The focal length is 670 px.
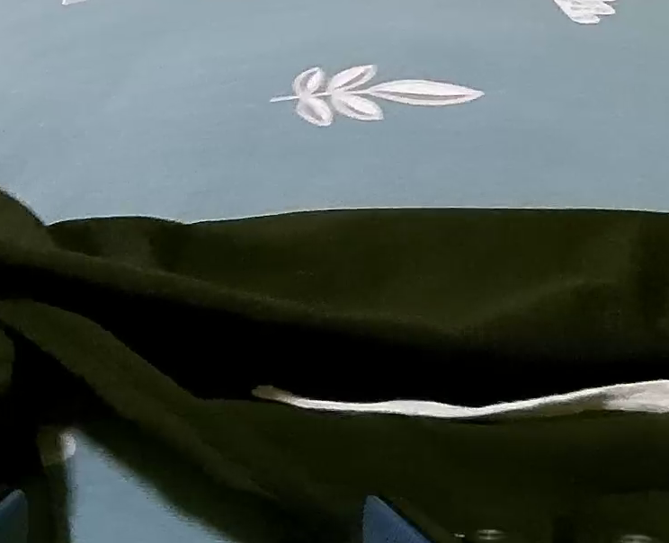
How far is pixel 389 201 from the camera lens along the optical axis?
31.1 centimetres

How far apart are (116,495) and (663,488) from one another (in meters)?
0.168

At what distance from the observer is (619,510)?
164mm

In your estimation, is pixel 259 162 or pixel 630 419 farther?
pixel 259 162

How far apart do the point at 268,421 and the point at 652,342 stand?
0.127 m

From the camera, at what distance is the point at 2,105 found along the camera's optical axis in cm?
44.1

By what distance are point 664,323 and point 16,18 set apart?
2.206 ft

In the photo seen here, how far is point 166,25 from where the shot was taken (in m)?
0.527

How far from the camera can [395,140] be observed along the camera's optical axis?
0.353m

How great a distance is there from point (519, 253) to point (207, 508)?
0.468 ft

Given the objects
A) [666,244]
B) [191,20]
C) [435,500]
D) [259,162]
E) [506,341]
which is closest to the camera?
[435,500]

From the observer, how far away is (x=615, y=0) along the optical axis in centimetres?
53.6

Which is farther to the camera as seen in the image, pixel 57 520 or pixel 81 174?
pixel 81 174

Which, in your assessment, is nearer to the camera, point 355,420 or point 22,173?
point 355,420

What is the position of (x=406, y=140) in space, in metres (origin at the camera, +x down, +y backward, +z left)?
(-0.070, -0.352, -0.040)

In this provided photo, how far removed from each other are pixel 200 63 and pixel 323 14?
0.121m

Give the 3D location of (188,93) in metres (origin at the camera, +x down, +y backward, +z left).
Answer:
(-0.117, -0.416, 0.091)

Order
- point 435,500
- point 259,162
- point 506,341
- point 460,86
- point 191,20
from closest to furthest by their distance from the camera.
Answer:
point 435,500
point 506,341
point 259,162
point 460,86
point 191,20

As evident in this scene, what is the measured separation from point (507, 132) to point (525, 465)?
0.225 metres

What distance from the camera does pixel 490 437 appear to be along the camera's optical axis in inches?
7.15

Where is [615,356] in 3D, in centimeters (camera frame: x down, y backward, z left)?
(2.4, -19.8, -9.0)

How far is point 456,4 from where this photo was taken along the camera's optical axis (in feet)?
1.708

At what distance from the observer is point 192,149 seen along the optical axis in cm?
35.9
